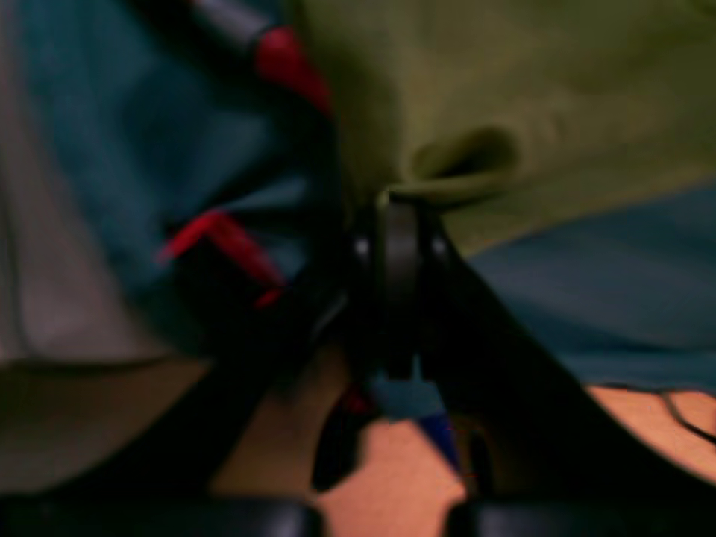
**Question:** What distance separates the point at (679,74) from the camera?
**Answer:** 11.5 cm

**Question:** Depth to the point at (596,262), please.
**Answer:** 12.8 cm

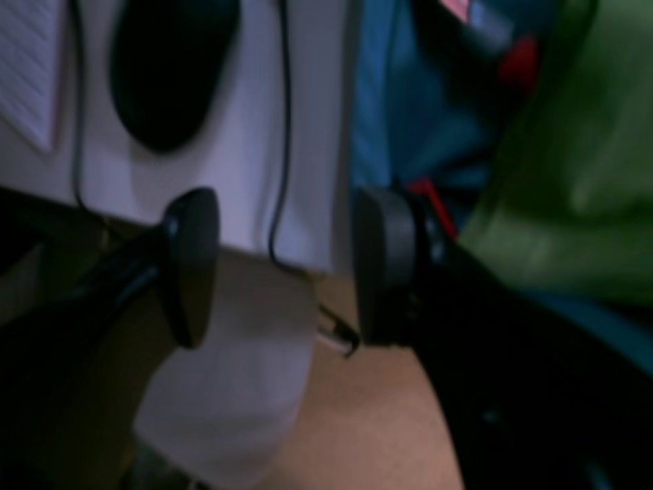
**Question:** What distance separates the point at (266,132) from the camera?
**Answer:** 21.4 cm

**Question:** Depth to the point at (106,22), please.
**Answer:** 25.3 cm

